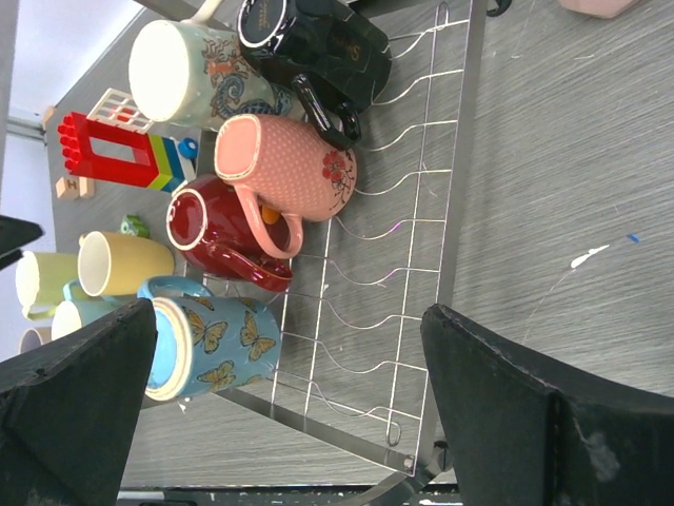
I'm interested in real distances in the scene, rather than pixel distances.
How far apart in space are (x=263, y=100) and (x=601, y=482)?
1.225ft

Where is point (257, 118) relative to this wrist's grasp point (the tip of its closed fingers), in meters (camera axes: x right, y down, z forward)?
(-0.041, -0.117, 0.177)

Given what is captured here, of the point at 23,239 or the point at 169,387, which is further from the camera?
the point at 23,239

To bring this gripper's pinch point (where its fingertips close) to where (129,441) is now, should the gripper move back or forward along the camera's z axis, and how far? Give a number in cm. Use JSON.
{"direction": "back", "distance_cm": 2.6}

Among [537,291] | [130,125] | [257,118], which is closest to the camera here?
[257,118]

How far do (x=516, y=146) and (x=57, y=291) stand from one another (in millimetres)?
626

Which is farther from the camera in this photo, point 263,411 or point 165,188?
point 165,188

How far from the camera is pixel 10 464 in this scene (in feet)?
0.229

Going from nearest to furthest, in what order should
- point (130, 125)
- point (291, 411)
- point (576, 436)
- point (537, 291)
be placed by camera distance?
point (576, 436) < point (537, 291) < point (291, 411) < point (130, 125)

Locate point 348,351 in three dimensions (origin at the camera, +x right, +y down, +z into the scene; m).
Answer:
(0.010, 0.097, 0.448)

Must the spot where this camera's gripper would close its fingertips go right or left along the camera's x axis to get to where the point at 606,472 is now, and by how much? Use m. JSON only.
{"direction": "right", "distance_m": 0.053}

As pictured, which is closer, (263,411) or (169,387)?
(169,387)

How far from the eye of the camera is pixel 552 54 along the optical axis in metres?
0.363

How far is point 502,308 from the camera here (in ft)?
1.223

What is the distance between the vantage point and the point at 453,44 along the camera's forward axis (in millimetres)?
407

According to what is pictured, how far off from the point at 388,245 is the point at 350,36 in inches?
7.18

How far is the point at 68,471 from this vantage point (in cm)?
8.9

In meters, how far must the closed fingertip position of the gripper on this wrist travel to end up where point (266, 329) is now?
0.280

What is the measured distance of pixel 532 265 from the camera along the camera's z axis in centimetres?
36.2

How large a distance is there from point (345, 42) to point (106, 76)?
0.599 metres

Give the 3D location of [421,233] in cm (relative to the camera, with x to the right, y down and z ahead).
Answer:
(7.4, -1.7, 41.4)

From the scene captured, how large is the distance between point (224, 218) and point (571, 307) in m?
0.279

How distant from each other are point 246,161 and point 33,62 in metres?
0.702

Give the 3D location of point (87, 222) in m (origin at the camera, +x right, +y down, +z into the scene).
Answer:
(-0.431, -0.052, 0.751)

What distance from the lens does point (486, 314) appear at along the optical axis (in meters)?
0.379

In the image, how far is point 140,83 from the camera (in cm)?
34.8

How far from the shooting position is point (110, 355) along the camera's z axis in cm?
10.9
